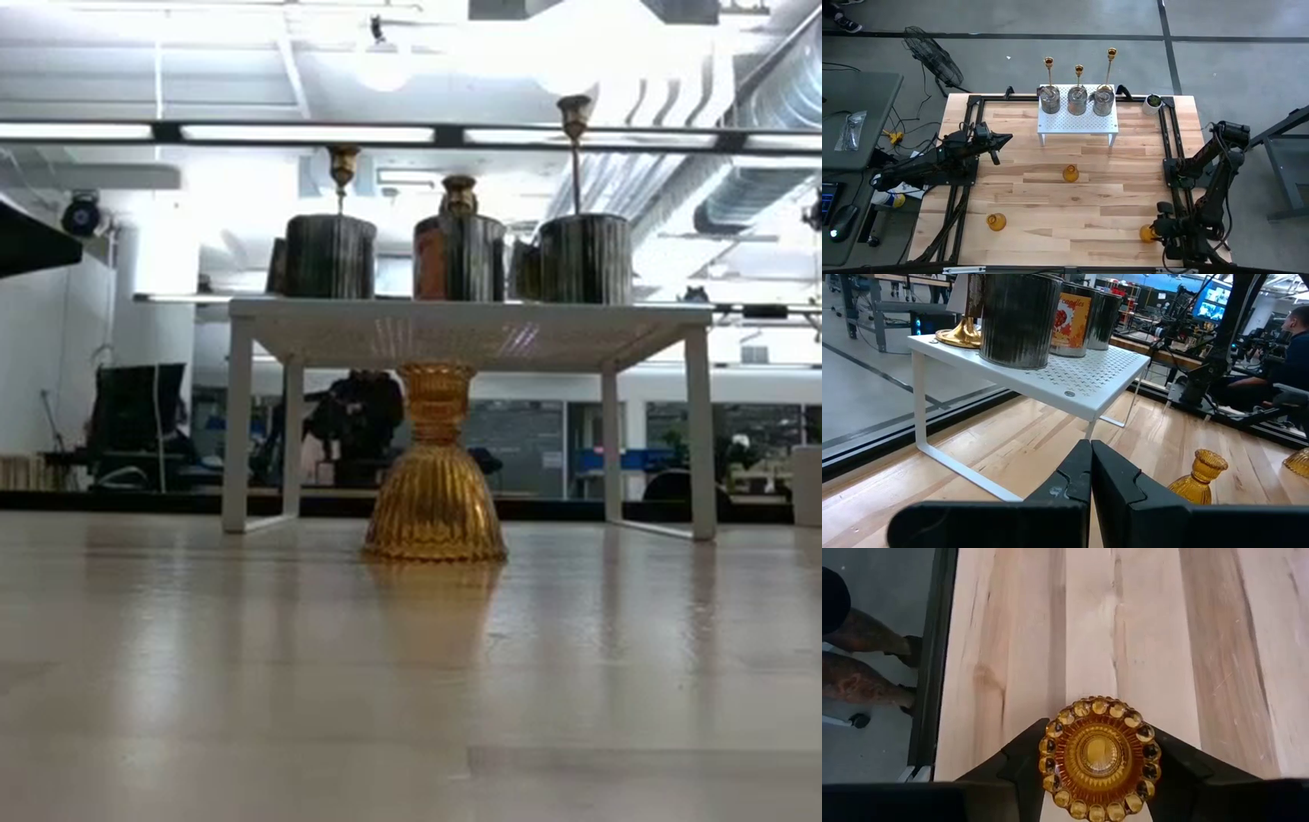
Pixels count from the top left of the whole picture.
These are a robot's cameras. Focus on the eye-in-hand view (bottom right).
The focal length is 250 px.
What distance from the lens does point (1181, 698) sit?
16.9 cm

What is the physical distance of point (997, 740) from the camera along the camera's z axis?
0.179 m

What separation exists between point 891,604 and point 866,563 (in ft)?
1.097

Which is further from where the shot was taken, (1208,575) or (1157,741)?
(1208,575)

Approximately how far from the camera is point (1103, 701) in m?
0.082

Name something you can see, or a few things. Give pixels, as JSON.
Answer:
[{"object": "amber glass holder", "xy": [1099, 757]}]

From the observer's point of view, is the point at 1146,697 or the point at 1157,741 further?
the point at 1146,697

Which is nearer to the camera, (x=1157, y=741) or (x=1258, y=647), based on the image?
(x=1157, y=741)

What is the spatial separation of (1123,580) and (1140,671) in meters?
0.075

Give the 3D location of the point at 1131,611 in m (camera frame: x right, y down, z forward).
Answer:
(0.046, -0.056, 0.187)

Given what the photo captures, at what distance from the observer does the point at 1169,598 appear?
185 mm

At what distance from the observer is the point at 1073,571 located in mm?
200

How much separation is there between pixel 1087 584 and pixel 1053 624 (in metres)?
0.043

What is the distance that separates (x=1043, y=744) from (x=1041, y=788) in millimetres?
17

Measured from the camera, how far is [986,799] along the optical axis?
41mm

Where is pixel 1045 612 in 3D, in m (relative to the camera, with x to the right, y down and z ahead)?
(-0.020, -0.058, 0.196)

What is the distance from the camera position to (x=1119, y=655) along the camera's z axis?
18.1 centimetres

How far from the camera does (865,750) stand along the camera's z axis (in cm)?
114.9
